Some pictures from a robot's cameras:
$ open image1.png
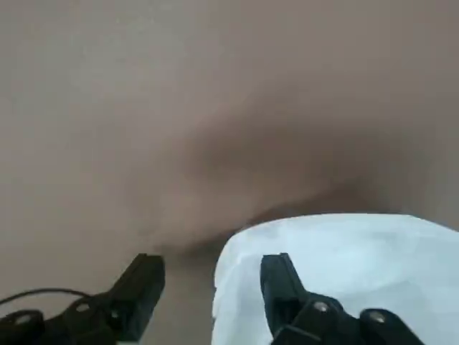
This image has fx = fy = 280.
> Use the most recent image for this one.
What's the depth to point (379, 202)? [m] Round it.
0.17 m
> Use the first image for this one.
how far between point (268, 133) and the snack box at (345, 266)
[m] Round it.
0.10 m
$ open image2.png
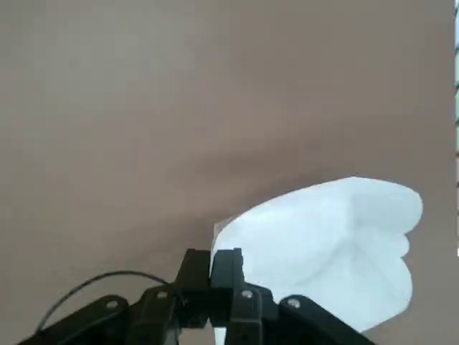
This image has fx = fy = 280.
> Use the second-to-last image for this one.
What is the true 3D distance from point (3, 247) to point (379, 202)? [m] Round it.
0.24 m
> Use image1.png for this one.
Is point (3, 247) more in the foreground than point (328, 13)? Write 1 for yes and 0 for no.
0
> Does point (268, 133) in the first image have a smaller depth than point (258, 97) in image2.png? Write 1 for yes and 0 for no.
1
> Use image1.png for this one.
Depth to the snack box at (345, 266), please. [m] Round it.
0.18 m
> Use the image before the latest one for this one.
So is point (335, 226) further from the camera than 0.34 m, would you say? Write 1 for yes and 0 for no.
0
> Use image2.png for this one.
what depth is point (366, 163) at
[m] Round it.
0.32 m
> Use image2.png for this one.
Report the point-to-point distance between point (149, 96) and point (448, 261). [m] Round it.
0.43 m
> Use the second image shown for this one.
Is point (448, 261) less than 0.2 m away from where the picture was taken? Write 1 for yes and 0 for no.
0
